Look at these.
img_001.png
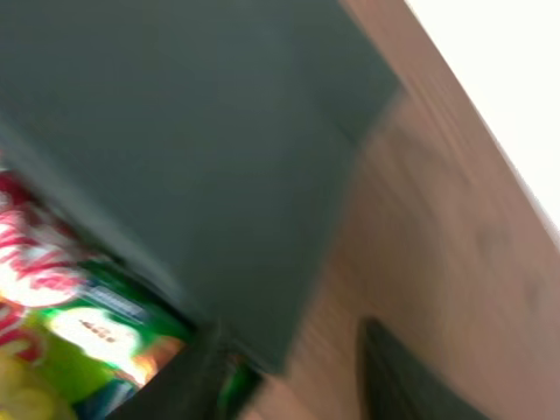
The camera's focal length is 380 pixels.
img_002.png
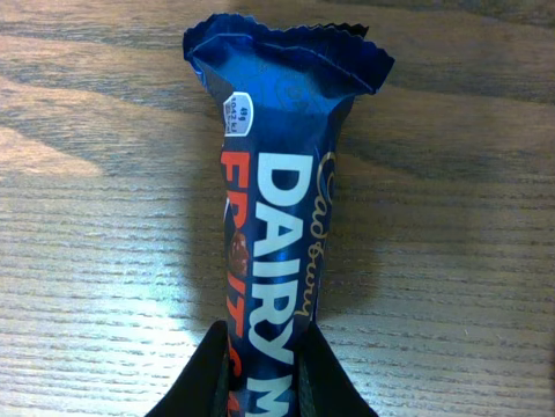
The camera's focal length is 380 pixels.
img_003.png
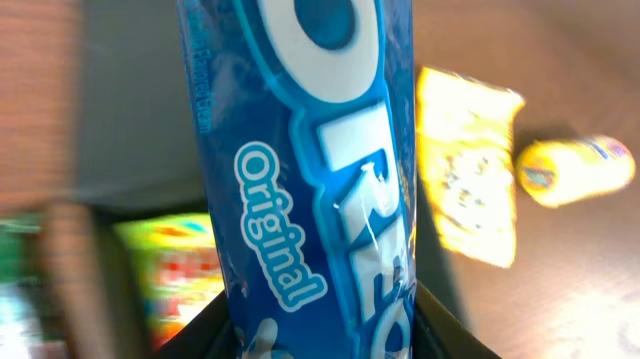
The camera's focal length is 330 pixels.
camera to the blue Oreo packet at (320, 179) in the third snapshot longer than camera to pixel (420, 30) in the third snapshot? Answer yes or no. No.
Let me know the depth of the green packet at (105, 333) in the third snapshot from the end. Roughly 137 millimeters.
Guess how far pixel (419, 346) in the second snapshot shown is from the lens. Roughly 101 millimeters.
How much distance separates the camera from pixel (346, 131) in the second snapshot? Roughly 89 millimeters.
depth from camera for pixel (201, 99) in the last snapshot Roughly 56 millimeters.
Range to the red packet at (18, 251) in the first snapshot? Roughly 137 millimeters.
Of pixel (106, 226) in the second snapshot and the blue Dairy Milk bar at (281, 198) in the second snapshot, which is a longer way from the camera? Pixel (106, 226) in the second snapshot.
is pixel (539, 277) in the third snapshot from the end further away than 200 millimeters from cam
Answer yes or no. Yes.
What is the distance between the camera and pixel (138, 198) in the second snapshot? Roughly 96 millimeters.
